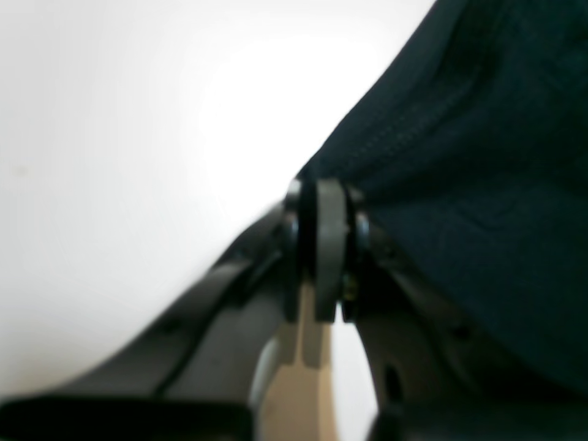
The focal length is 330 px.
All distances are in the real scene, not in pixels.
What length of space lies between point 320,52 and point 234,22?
36mm

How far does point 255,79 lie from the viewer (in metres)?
0.132

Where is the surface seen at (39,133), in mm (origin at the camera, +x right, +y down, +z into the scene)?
(-86, -30, 118)

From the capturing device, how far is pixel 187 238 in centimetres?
12.0

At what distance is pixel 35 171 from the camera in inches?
4.56

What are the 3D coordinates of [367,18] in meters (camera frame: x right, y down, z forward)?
(0.032, -0.088, 0.143)

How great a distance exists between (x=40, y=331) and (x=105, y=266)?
2.7 cm

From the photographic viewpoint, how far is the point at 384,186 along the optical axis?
0.134 meters

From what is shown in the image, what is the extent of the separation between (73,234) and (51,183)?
0.019 meters

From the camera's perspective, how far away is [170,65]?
12.8cm

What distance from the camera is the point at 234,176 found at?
0.411ft

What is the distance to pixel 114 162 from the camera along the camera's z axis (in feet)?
0.393

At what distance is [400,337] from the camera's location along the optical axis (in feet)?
0.235

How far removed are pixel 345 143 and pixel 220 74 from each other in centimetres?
5.5

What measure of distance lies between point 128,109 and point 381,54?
0.103 metres

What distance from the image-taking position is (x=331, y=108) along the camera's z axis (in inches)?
5.30

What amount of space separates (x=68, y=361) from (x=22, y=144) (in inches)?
2.88

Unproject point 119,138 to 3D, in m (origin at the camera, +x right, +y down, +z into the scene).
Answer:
(-0.061, -0.029, 0.121)
